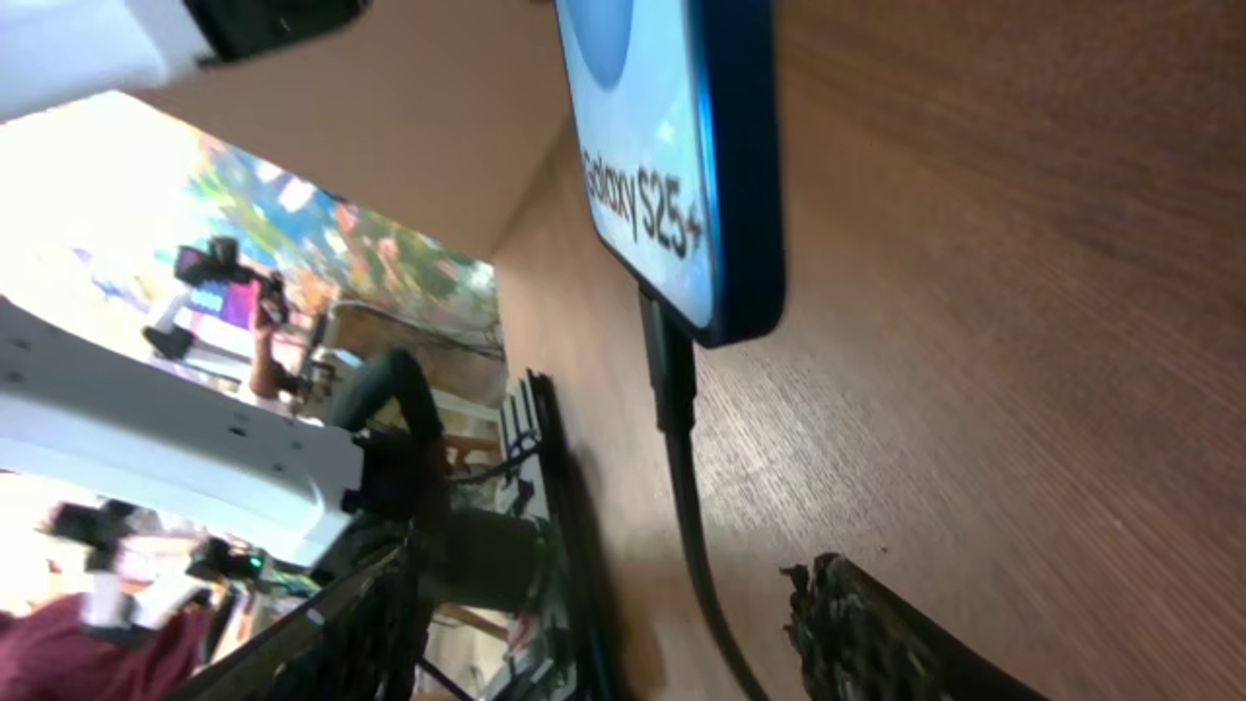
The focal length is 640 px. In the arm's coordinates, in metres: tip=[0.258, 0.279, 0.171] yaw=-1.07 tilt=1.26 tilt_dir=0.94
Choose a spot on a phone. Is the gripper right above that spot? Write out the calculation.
Phone: at (668, 57)
Going straight down, the gripper lands at: (1120, 686)
Offset right in the picture: about 0.055 m (as if seen from straight overhead; perspective puts the point's pixel left of the landing spot)
Offset up in the picture: about 0.030 m
Picture right, in the arm's axes = (cos(yaw), sin(yaw)) = (cos(-1.07), sin(-1.07)) = (0.480, -0.877)
Picture up, in the arm's axes = (-sin(yaw), cos(yaw)) = (0.877, 0.480)
Move = offset right * picture right + offset up * picture up = 0.055 * (0.480, -0.877) + 0.030 * (0.877, 0.480) = (0.053, -0.034) m
Target = tip + move = (0.258, 0.279) + (0.053, -0.034) = (0.311, 0.245) m
Length of the move = sqrt(0.053^2 + (-0.034)^2) = 0.063 m
Lined up (within 0.02 m)? 0.063 >= 0.02, so no
